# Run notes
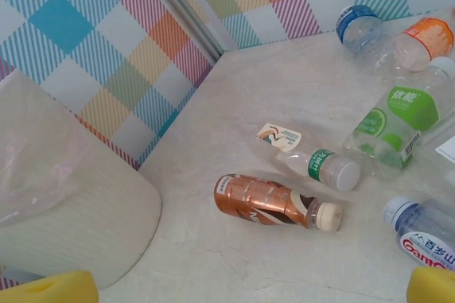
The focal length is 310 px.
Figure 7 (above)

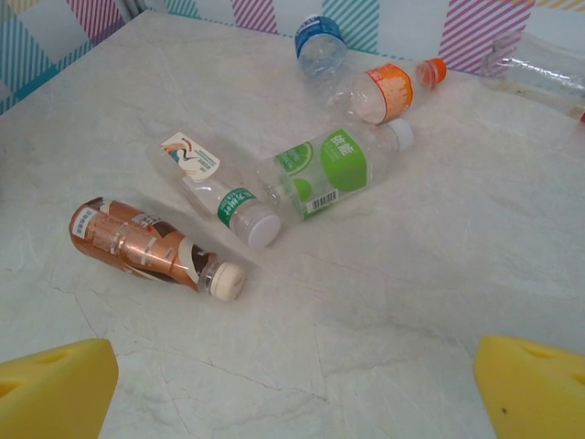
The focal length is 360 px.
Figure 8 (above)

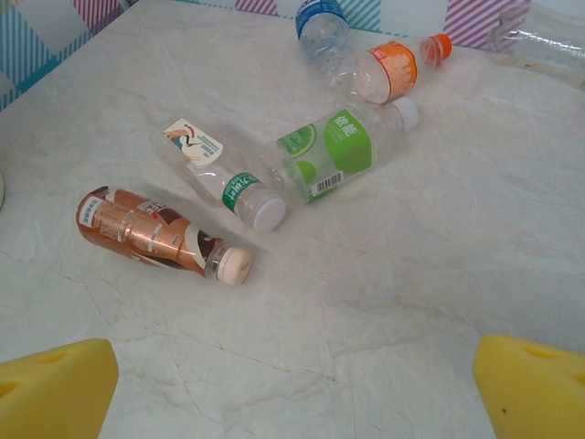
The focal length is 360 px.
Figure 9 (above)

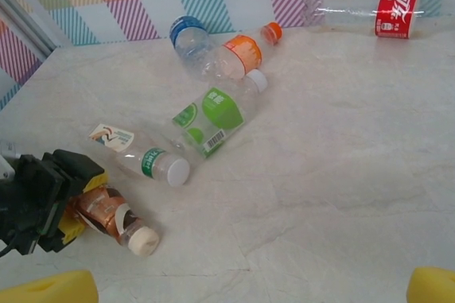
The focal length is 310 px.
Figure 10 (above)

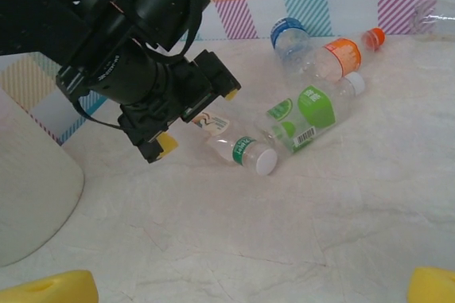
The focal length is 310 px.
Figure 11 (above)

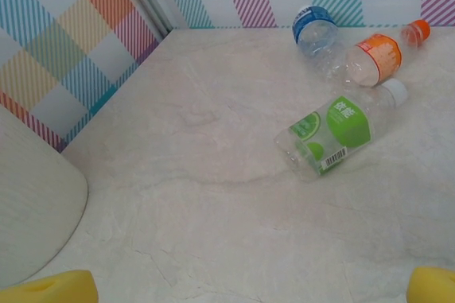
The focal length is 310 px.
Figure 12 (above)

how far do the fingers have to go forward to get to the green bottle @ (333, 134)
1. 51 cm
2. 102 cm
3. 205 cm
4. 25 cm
4

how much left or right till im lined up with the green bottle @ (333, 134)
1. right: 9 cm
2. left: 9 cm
1

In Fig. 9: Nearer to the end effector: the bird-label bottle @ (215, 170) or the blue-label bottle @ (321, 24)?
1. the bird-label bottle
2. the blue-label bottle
1

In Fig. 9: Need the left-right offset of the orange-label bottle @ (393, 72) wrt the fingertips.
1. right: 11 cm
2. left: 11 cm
1

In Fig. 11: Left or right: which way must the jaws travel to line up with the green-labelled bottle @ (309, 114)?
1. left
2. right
2

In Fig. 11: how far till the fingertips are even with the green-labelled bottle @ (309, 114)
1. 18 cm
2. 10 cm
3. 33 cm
3

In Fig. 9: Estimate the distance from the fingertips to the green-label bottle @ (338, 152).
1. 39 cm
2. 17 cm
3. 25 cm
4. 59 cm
3

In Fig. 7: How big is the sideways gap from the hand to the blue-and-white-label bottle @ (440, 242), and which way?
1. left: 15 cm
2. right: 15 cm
2

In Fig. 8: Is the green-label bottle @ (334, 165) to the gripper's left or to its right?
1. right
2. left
1

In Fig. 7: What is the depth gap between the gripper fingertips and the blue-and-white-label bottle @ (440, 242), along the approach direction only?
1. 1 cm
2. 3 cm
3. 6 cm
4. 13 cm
4

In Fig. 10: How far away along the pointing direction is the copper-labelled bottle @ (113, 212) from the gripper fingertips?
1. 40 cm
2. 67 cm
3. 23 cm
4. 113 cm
3

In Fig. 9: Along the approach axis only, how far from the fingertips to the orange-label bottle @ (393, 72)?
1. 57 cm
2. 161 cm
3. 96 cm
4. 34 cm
4

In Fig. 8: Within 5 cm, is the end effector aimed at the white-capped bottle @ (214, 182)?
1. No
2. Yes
1

